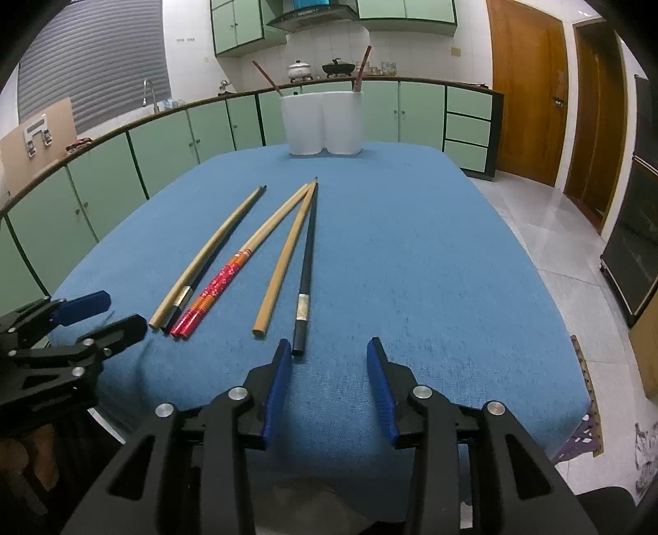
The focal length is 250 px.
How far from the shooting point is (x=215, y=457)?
0.04 metres

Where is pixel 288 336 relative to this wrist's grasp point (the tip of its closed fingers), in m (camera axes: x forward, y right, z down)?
(0.011, -0.025, -0.005)

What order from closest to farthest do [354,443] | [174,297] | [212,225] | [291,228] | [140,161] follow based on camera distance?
[354,443] < [174,297] < [291,228] < [212,225] < [140,161]

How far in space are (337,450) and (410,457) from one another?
3.2 centimetres

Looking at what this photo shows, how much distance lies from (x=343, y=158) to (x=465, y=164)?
73.18 inches

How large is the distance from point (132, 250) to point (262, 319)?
0.23 m

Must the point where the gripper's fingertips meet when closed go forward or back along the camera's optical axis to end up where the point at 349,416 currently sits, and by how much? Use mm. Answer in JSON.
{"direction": "back", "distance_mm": 25}

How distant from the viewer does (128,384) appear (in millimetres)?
114

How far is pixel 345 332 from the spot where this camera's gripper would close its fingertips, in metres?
0.01

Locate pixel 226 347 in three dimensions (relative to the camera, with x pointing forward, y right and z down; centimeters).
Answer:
(13.6, -6.0, 3.9)

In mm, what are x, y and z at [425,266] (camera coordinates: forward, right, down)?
(176, 71, -10)

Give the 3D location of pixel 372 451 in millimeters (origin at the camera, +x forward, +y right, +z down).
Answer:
(91, 19, 74)

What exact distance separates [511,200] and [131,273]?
2.06m

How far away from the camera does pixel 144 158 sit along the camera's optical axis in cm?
110.6

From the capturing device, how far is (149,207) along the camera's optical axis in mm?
356

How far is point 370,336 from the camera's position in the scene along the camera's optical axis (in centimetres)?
13.6

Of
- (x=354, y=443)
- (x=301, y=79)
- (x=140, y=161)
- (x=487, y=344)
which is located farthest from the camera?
(x=301, y=79)

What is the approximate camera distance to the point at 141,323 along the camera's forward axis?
0.425ft

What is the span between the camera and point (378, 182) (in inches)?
12.05

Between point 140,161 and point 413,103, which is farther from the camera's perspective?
point 413,103

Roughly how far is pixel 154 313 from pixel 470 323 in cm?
22.2

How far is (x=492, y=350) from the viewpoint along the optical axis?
0.392 feet

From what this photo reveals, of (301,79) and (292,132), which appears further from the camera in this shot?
(301,79)

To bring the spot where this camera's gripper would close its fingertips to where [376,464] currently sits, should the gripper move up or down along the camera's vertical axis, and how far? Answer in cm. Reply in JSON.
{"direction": "down", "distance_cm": 4.2}

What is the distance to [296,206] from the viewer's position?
26.5 cm

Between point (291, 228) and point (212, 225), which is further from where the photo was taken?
point (212, 225)

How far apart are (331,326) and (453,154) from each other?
2.13m
